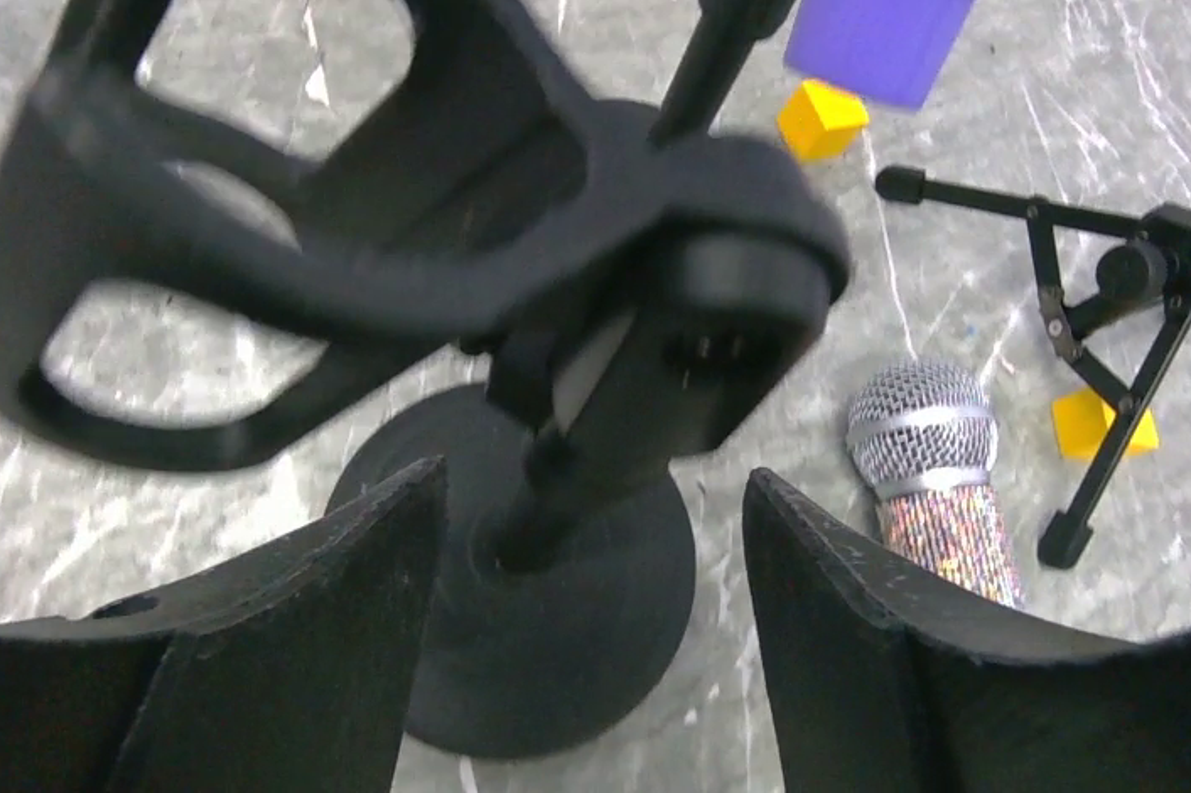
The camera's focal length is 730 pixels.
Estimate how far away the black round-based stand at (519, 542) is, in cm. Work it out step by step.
True span ~ 11.2 cm
Edge pixels: (465, 386), (588, 740)
Span in the image = sqrt((588 - 465)**2 + (740 - 386)**2) = 375 px
Depth = focal length * true span / span in the image = 730 * 11.2 / 375 = 21.8 cm
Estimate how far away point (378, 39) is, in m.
0.291
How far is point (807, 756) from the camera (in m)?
0.099
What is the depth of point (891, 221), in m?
0.332
